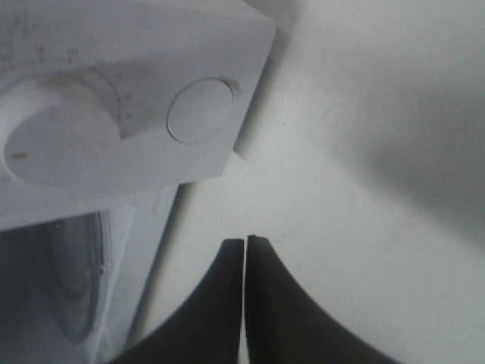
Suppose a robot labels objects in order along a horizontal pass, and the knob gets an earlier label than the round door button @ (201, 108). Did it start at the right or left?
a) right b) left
b
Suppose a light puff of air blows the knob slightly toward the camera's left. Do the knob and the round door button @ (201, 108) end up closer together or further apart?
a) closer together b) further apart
b
